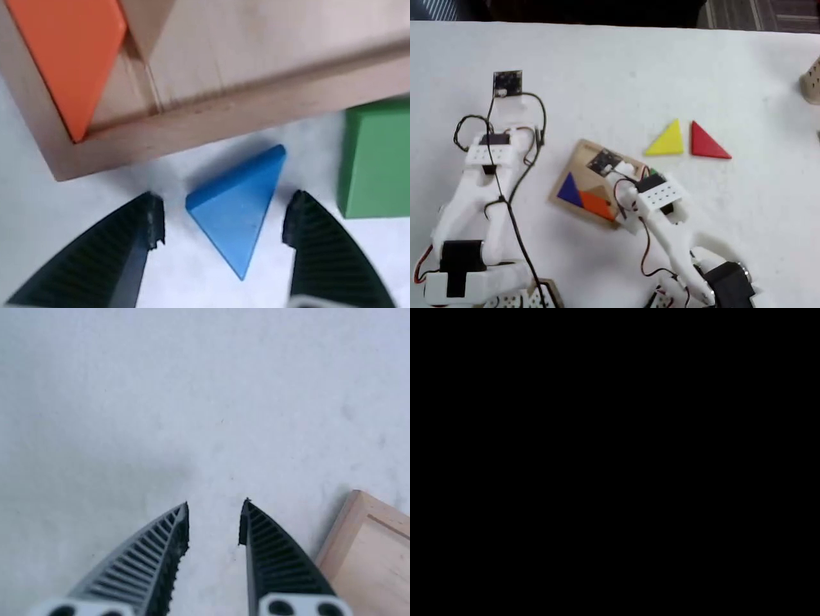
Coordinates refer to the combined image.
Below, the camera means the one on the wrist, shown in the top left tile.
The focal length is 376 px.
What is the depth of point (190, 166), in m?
0.12
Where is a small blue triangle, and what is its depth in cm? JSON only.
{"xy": [238, 202], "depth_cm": 11.8}
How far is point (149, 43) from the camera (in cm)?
10.0
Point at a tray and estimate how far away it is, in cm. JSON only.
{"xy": [239, 110], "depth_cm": 10.7}
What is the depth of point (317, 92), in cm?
10.5
